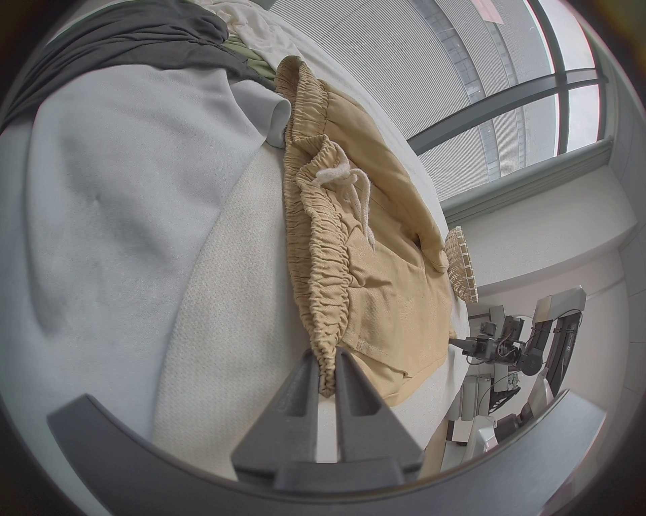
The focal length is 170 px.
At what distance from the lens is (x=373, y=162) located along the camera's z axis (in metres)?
0.156

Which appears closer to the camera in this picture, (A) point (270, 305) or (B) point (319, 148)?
(A) point (270, 305)

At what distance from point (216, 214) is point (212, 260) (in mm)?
26

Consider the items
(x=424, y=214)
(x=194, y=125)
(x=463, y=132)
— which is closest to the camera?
(x=194, y=125)

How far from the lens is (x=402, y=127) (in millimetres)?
1054

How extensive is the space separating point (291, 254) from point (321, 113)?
12.8cm

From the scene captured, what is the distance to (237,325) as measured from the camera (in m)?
0.080

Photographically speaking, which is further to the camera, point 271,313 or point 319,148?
point 319,148

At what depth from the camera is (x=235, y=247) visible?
0.091m

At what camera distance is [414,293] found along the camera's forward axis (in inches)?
8.81

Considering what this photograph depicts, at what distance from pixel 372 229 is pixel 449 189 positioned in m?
1.832

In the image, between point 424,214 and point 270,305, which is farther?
point 424,214

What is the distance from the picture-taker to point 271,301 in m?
0.096

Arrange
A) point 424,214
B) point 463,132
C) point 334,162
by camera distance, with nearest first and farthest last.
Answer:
point 334,162, point 424,214, point 463,132

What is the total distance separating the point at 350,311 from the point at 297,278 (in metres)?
0.036

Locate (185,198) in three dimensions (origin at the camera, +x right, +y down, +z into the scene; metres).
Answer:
(-0.066, -0.029, 0.068)

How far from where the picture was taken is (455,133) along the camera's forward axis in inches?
35.68

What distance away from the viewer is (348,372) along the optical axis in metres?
0.068

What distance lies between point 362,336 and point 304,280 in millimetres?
50

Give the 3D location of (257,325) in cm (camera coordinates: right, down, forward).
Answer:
(-3.5, 3.6, 8.7)

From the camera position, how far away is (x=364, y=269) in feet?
0.363

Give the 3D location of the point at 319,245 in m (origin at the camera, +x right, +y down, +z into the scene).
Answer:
(-0.001, -0.007, 0.097)

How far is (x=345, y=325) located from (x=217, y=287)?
70 millimetres
